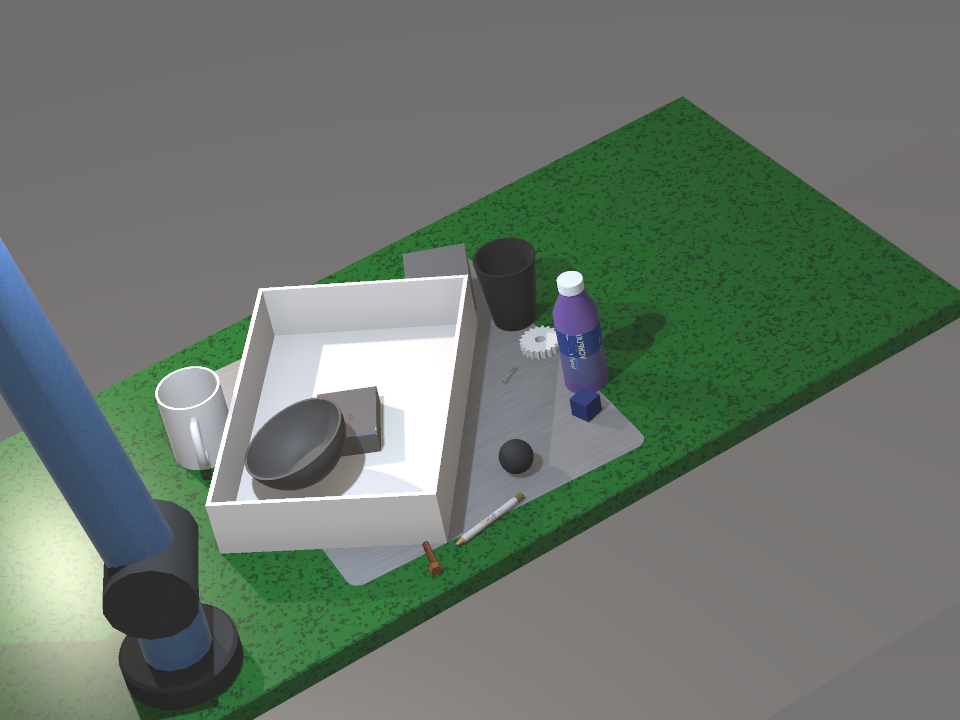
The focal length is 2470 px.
Query: Of the two, the pen located at (490, 519) and pixel (348, 110), which is closest to the camera? Answer in JSON.
Result: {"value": "pen located at (490, 519)"}
Query: How far away does the bowl located at (298, 445) sit from the point where this was shot (m)? Answer in JSON.
Result: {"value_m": 2.85}
Query: I'd like to know the distance between the gear located at (539, 342) and the bowl located at (298, 445). In m, please. Answer in JSON.
Result: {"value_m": 0.32}
Query: Give an estimate of the distance between the pen located at (490, 519) and the bottle located at (579, 335). In m, please. Answer in JSON.
Result: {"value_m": 0.25}
Query: the bottle located at (579, 335) further than 5.7 m from cam
Answer in JSON.
Result: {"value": false}
Query: farther from camera: pixel (815, 445) than pixel (361, 340)? Answer in JSON.
Result: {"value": true}
Query: Is pixel (104, 541) more in the foreground than the gear located at (539, 342)? Answer in JSON.
Result: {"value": true}
Query: How much distance separates the camera from pixel (221, 623) (m)? Answer in JSON.
Result: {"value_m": 2.65}
